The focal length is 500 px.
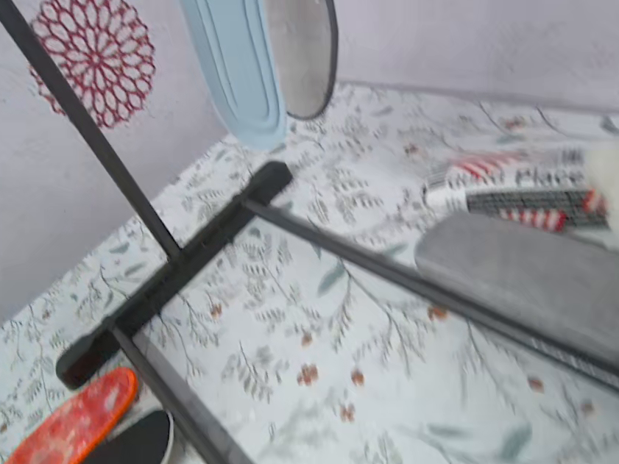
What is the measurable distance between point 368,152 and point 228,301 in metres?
0.221

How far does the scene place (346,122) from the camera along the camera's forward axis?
62.3cm

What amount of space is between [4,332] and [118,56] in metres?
0.378

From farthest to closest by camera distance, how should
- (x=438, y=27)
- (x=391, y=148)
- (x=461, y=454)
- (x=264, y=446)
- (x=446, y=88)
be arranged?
(x=446, y=88) > (x=438, y=27) > (x=391, y=148) > (x=264, y=446) > (x=461, y=454)

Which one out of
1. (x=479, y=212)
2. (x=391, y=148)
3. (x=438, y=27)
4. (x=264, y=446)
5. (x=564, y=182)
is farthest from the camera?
(x=438, y=27)

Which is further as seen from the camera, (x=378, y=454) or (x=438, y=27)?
(x=438, y=27)

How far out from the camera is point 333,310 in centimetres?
40.8

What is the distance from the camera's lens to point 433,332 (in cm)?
36.1

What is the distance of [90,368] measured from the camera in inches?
17.75

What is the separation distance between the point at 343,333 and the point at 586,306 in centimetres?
16.3

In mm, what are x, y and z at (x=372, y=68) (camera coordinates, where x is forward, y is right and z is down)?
(701, 81, -205)

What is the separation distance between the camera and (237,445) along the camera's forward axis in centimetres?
34.7

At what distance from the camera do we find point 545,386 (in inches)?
12.09

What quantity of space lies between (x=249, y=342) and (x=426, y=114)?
1.022ft

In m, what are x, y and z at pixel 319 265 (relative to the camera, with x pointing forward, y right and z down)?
(0.456, 0.007, 0.029)

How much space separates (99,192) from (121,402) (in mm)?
390

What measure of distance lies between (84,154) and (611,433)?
0.660 meters

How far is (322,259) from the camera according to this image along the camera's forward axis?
0.460 metres

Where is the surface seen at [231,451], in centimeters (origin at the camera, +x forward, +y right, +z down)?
(34.6, -5.8, 14.9)

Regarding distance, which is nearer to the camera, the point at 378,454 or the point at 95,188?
the point at 378,454

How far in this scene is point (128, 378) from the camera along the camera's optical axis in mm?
421

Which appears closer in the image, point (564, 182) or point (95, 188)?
point (564, 182)

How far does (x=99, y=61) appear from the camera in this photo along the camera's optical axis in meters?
0.663
